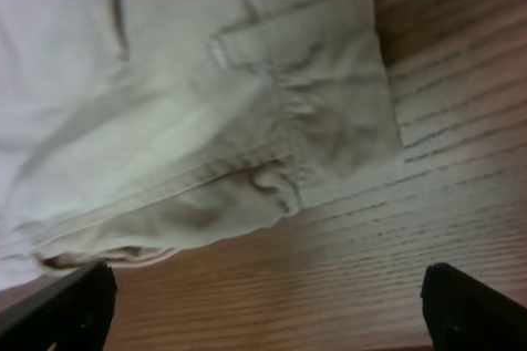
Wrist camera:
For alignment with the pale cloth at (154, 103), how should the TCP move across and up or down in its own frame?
left: 5.1 centimeters, then up: 2.4 centimeters
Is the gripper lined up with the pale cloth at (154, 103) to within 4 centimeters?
nope
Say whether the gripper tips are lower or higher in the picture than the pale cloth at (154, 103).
lower
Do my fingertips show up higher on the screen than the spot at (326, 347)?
yep
